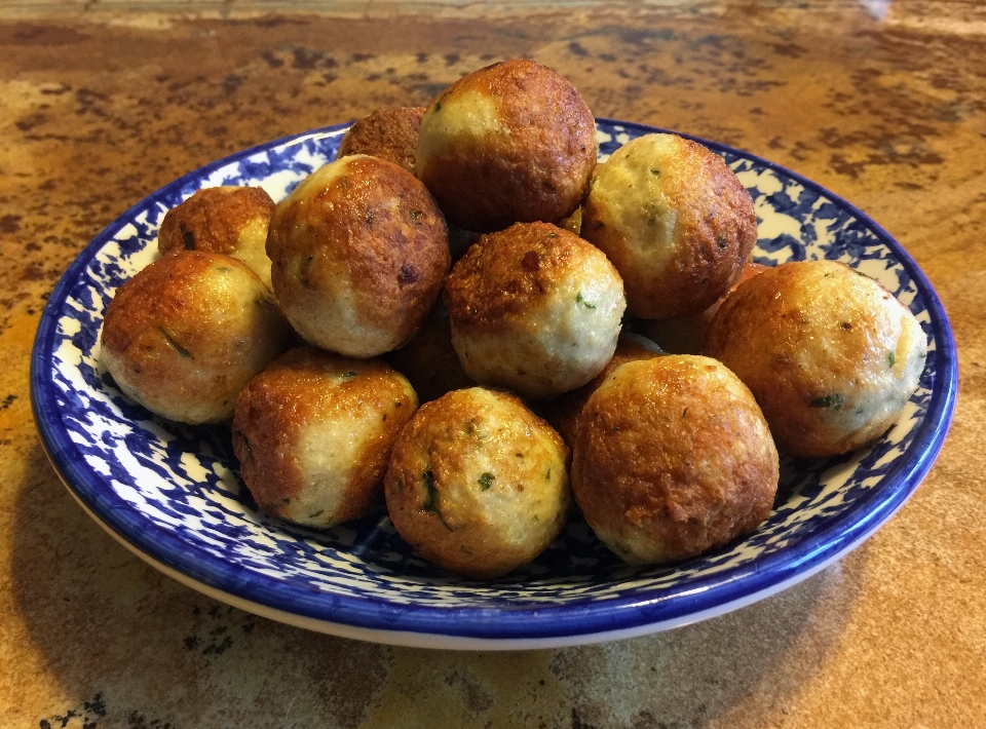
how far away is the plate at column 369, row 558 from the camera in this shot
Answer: About 9.3 inches.
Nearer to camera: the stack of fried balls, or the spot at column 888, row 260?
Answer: The stack of fried balls.
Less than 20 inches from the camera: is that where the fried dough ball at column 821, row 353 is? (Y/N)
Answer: Y.
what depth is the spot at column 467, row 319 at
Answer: About 9.1 inches.
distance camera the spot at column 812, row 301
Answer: About 9.1 inches.
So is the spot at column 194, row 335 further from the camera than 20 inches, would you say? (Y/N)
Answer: N.
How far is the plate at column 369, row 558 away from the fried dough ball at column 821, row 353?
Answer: About 4.4 inches.
